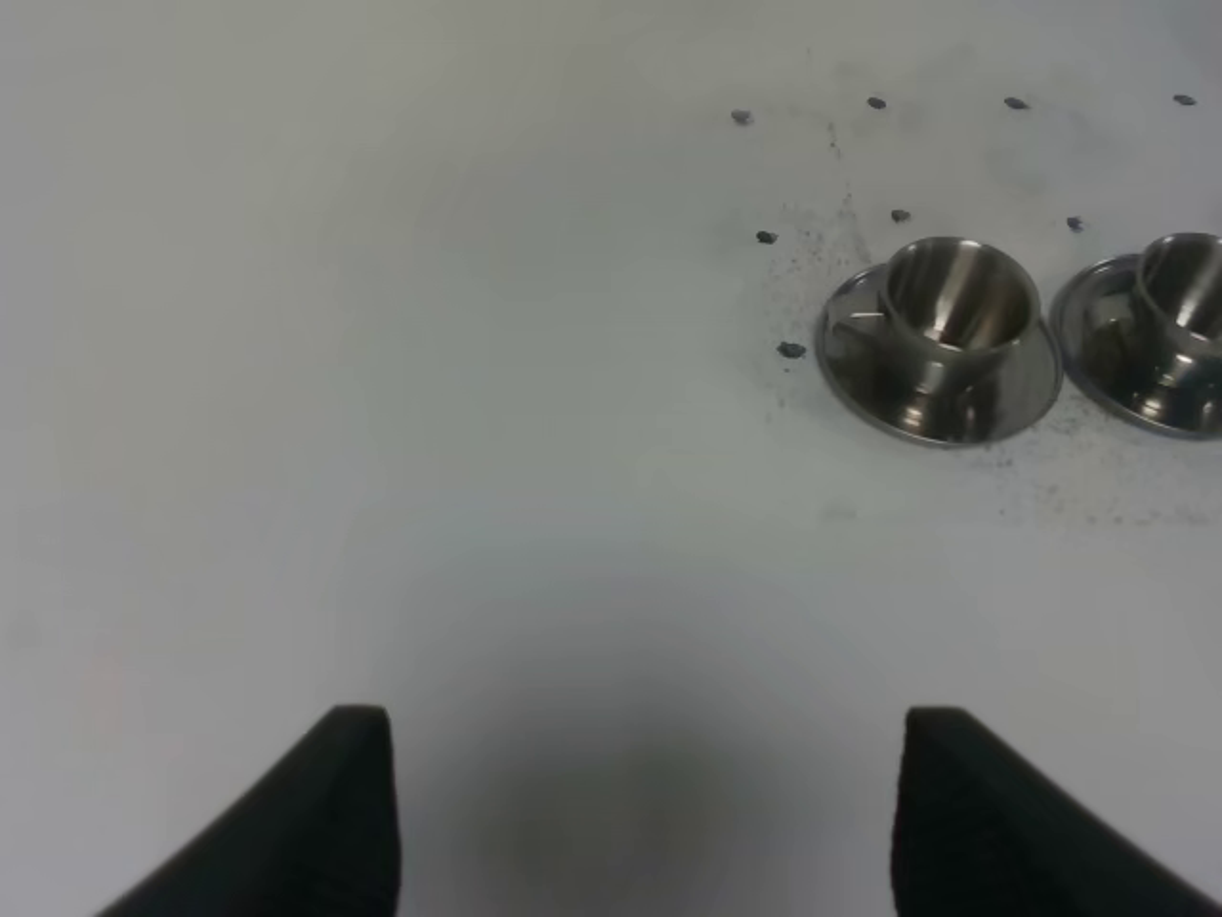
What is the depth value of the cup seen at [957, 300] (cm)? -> about 45.0 centimetres
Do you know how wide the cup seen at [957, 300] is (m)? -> about 0.056 metres
